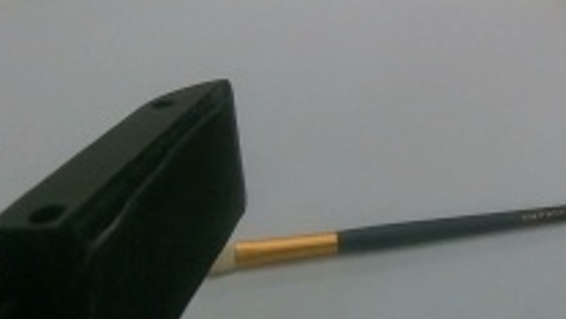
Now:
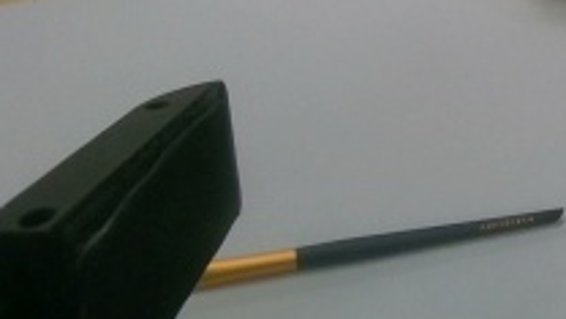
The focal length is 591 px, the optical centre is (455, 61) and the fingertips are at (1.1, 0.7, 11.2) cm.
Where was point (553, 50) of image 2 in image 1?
out of view
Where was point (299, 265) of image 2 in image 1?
[340, 248]
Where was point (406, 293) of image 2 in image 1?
[446, 280]
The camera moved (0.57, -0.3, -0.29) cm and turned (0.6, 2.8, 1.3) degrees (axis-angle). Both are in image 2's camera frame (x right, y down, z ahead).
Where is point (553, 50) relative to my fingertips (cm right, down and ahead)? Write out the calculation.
In image 1: out of view, so can't triangulate
Depth ≈ 37.3 cm
Right of the camera = (x - centre x) × depth / focal length = (553 - 455) × 37.3 / 591 = 6.2 cm
Down from the camera = (y - centre y) × depth / focal length = (50 - 61) × 37.3 / 591 = -0.7 cm
Offset = (right, down, depth) - fingertips = (6.2, -0.7, 37.3) - (1.1, 0.7, 11.2) = (5.1, -1.4, 26.1) cm
If I closed now, would that point be between the fingertips? no
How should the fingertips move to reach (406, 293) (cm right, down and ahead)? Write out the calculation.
In image 1: (446, 280)
Lens distortion: small
With the camera's turn undone = (446, 280) rotated by (-0.6, -2.8, -1.3) degrees = (422, 288)
Shift in x = 422 - 406 = 16 px
Pixels from centre = 422 - 455 = -33 px
Depth = (focal length × move right - pixels from centre × move ahead) / shift = (591 × 0.57 - (-33) × (-0.29)) / 16 = (336.87 - 9.57) / 16 = 327.3 / 16 = 20.5 cm
Right of the camera = (x - centre x) × depth / focal length = (406 - 455) × 20.5 / 591 = -1.7 cm
Down from the camera = (y - centre y) × depth / focal length = (293 - 61) × 20.5 / 591 = 8.0 cm
Offset = (right, down, depth) - fingertips = (-1.7, 8.0, 20.5) - (1.1, 0.7, 11.2) = (-2.8, 7.3, 9.3) cm
If I closed now, would that point be between the fingertips? no
